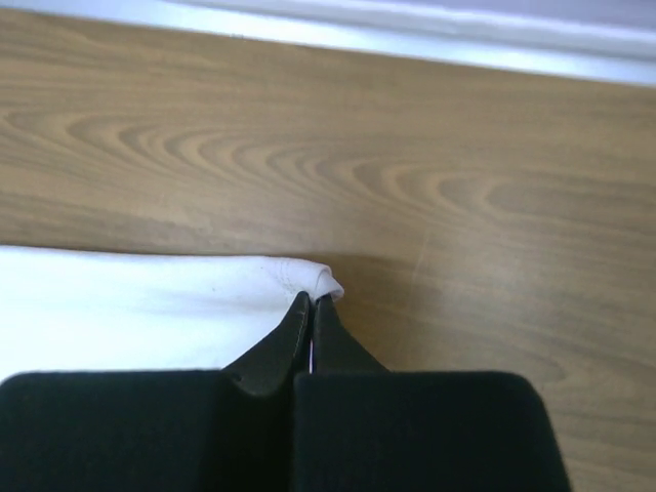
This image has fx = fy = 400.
Input: What distance separates the surface at (395, 41) from the camera?
Output: Approximately 19.7 cm.
Input: The surface at (104, 107) — depth?
Output: 22.9 cm or so.
Input: Please compare the surface at (209, 40) and the surface at (521, 170) and say which is nearer to the camera.
Output: The surface at (521, 170), by the look of it.
Input: camera to the surface at (339, 87) distance pls
Output: It's 20.3 cm away.
Input: From the camera, how far is the surface at (491, 204)?
Output: 18.9 cm, roughly.
Input: Taking depth into account, what's the distance between the surface at (395, 41) and the surface at (462, 235)?
Output: Roughly 10.1 cm.
Input: distance camera the surface at (462, 235)
Output: 19.2 cm from the camera.
